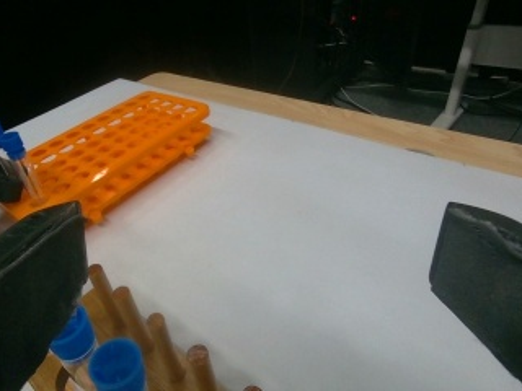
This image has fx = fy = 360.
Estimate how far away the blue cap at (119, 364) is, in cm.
11.8
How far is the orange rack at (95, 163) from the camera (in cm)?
38.1
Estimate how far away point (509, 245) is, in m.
0.066
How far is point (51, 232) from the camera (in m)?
0.072
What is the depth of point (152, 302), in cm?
27.7
